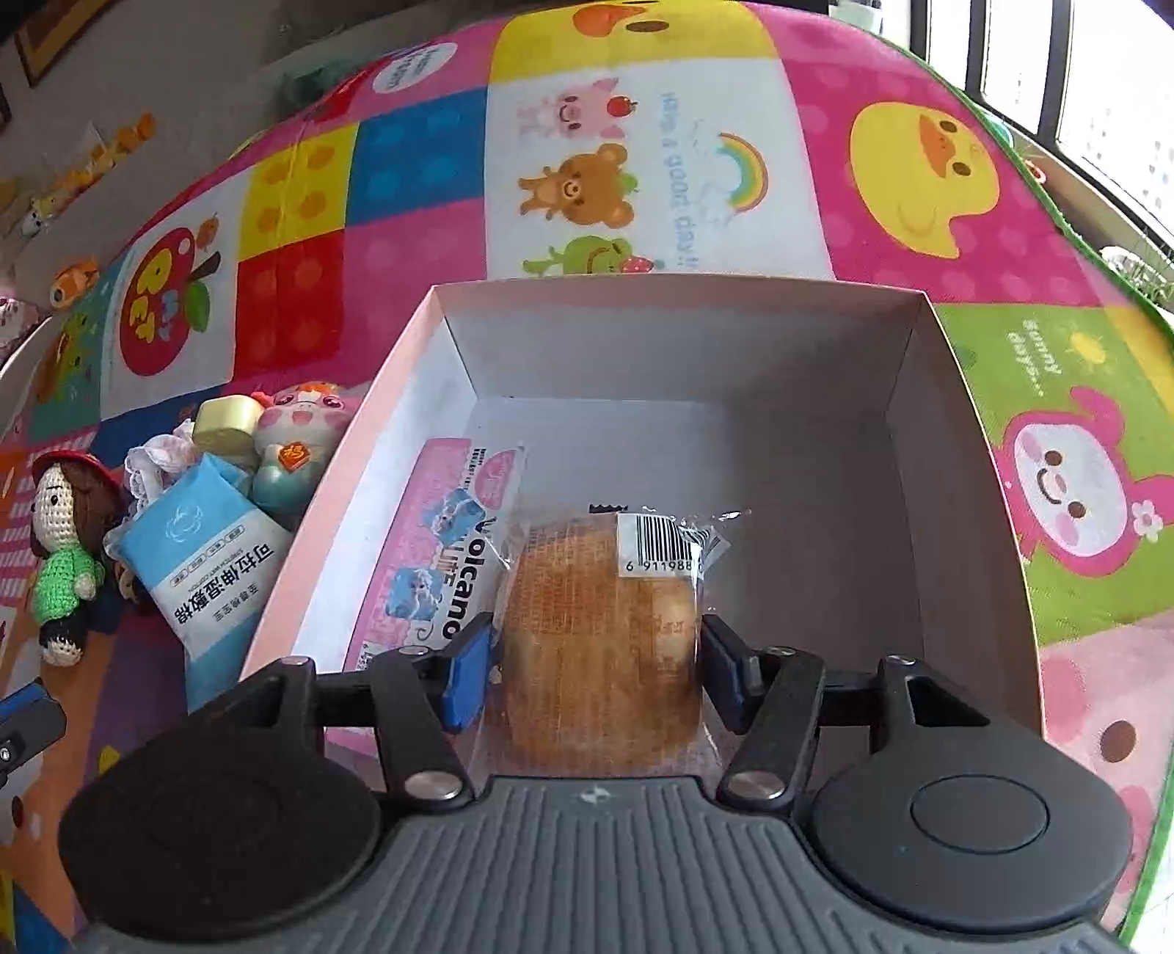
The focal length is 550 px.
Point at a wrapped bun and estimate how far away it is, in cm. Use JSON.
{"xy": [601, 631], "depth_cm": 12.3}
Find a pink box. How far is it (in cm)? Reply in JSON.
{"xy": [674, 346], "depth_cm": 21.1}
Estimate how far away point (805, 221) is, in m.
0.275
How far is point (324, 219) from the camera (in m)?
0.309
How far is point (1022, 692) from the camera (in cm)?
9.2
